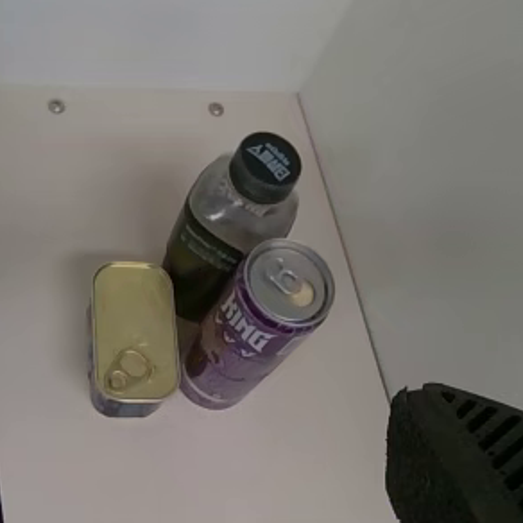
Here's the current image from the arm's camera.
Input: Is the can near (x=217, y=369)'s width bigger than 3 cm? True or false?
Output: true
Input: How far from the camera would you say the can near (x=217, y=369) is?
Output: 18.0 in
